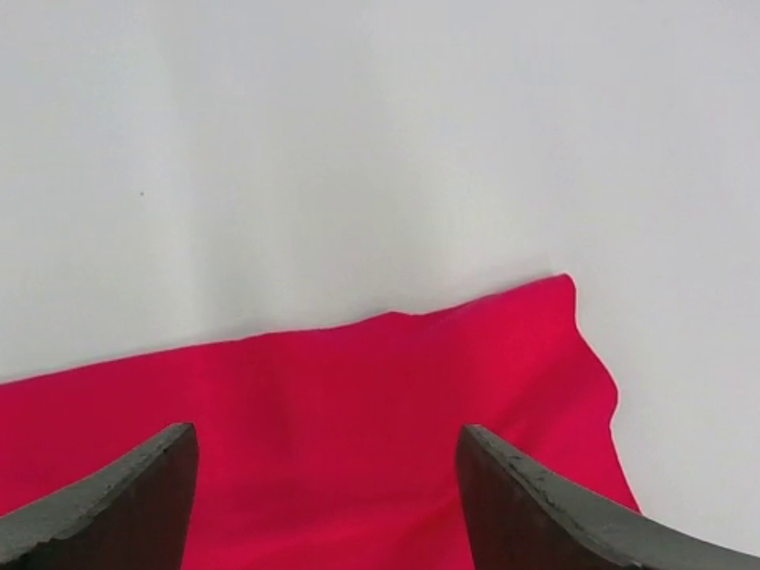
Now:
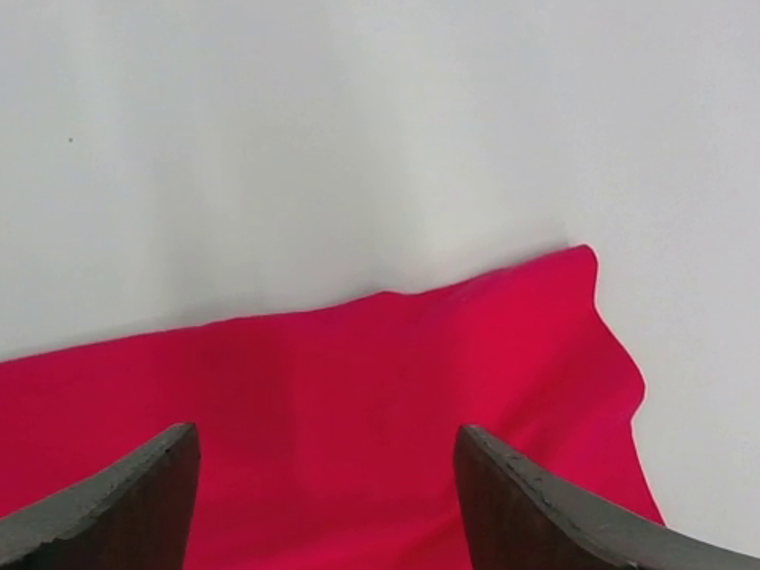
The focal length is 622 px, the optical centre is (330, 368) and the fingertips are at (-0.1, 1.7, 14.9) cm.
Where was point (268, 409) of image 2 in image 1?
[289, 409]
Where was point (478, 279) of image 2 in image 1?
[474, 302]
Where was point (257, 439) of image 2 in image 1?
[279, 434]
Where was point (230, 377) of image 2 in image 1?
[258, 382]
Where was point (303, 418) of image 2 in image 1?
[320, 417]
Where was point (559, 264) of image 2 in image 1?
[543, 289]
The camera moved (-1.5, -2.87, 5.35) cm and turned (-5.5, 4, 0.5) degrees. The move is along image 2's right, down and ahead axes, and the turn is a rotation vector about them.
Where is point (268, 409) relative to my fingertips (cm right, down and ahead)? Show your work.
Same point in image 1: (289, 409)
Lens distortion: small
Without the rotation = (289, 409) rotated by (5.5, -4, -0.5) degrees = (245, 350)
Disparity in y = 350 − 409 = -59 px
Pixels from centre = 350 − 368 = -18 px
Depth = (focal length × move down − pixels from centre × move ahead) / disparity = (622 × (-2.87) − (-18) × 5.35) / (-59) = (-1785.14 − (-96.3)) / (-59) = -1688.84 / (-59) = 28.6 cm
Right of the camera = (x − centre x) × depth / focal length = (268 − 330) × 28.6 / 622 = -2.9 cm
Down from the camera = (y − centre y) × depth / focal length = (409 − 368) × 28.6 / 622 = 1.9 cm
From the fingertips = (right, down, depth) − fingertips = (-2.9, 1.9, 28.6) − (-0.1, 1.7, 14.9) = (-2.8, 0.2, 13.7) cm
Between the fingers? no
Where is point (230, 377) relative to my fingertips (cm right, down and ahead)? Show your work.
Same point in image 1: (258, 382)
Lens distortion: small
Without the rotation = (258, 382) rotated by (5.5, -4, -0.5) degrees = (213, 323)
Disparity in y = 323 − 377 = -54 px
Pixels from centre = 323 − 368 = -45 px
Depth = (focal length × move down − pixels from centre × move ahead) / disparity = (622 × (-2.87) − (-45) × 5.35) / (-54) = (-1785.14 − (-240.75)) / (-54) = -1544.39 / (-54) = 28.6 cm
Right of the camera = (x − centre x) × depth / focal length = (230 − 330) × 28.6 / 622 = -4.6 cm
Down from the camera = (y − centre y) × depth / focal length = (377 − 368) × 28.6 / 622 = 0.4 cm
From the fingertips = (right, down, depth) − fingertips = (-4.6, 0.4, 28.6) − (-0.1, 1.7, 14.9) = (-4.5, -1.3, 13.7) cm
Between the fingers? no
